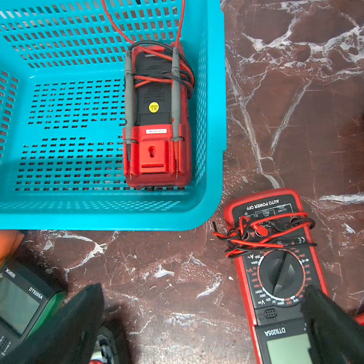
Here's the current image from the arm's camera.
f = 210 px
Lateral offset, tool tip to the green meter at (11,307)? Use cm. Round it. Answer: 22 left
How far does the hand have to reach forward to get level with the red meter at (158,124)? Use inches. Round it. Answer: 7
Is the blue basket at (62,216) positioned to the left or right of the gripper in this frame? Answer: left
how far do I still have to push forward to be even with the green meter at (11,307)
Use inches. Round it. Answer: 4
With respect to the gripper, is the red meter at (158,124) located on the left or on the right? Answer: left
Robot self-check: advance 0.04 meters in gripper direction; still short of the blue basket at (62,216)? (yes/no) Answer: Yes
